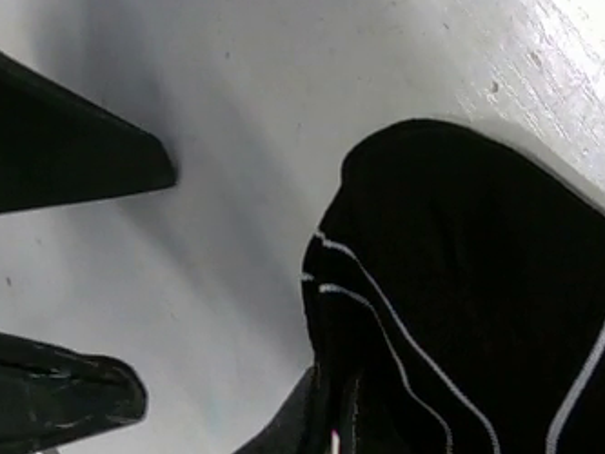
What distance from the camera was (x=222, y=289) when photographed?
184mm

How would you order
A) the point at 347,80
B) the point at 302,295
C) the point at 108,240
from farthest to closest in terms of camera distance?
1. the point at 108,240
2. the point at 302,295
3. the point at 347,80

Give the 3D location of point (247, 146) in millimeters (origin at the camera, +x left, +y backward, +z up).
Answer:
(12, -162, 18)

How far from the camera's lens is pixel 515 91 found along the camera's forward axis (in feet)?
0.36

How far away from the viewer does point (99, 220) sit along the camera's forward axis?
222 millimetres

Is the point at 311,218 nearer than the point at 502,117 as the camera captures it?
No

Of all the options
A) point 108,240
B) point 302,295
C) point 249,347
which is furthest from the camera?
point 108,240

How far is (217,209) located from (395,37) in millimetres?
69

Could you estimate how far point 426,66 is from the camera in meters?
0.12

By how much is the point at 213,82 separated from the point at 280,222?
0.113 ft

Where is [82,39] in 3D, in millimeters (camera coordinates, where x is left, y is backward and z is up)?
(57, -199, 49)

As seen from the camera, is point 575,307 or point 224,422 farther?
point 224,422

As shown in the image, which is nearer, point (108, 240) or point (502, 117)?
point (502, 117)

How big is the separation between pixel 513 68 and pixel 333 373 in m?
0.06

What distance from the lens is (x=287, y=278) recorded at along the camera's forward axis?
164mm

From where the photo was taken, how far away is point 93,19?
0.632 feet

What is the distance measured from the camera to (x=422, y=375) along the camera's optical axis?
0.425 feet

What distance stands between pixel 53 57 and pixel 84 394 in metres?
0.12

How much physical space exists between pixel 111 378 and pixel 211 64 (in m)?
0.07

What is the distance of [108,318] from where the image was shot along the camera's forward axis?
0.774 ft

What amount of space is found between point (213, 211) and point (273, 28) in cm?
5.0

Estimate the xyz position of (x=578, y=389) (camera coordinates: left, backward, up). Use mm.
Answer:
(-44, -108, -26)

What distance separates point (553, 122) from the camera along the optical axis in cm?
10.8
